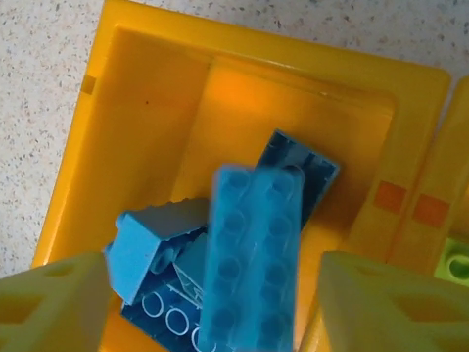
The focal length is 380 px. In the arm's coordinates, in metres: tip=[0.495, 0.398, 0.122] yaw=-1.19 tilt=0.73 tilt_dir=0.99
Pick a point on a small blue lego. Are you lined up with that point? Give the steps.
Small blue lego: at (251, 270)
Going straight down, the gripper lands at: (264, 245)
Gap right in the picture ≈ -0.004 m
Gap up in the picture ≈ -0.008 m
Picture right, in the arm's axes = (cos(yaw), sin(yaw)) = (cos(-1.19), sin(-1.19)) = (0.372, -0.928)
Picture up, in the arm's axes = (-sin(yaw), cos(yaw)) = (0.928, 0.372)
Move = gap right · picture right + gap up · picture up = -0.004 · (0.372, -0.928) + (-0.008) · (0.928, 0.372) = (-0.009, 0.001) m
New position = tip + move = (0.495, 0.398) + (-0.009, 0.001) = (0.486, 0.399) m
Length of the move = √((-0.009)² + 0.001²) = 0.009 m
Lined up (within 0.02 m)? 0.009 < 0.02, so yes
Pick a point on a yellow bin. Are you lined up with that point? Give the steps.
Yellow bin: at (185, 94)
Going straight down, the gripper lands at: (264, 245)
Gap right in the picture ≈ -0.056 m
Gap up in the picture ≈ 0.063 m
Picture right, in the arm's axes = (cos(yaw), sin(yaw)) = (cos(-1.19), sin(-1.19)) = (0.372, -0.928)
Picture up, in the arm's axes = (-sin(yaw), cos(yaw)) = (0.928, 0.372)
Move = gap right · picture right + gap up · picture up = -0.056 · (0.372, -0.928) + 0.063 · (0.928, 0.372) = (0.038, 0.075) m
New position = tip + move = (0.495, 0.398) + (0.038, 0.075) = (0.533, 0.473) m
Length of the move = √(0.038² + 0.075²) = 0.084 m
Lined up (within 0.02 m)? 0.084 ≥ 0.02, so no
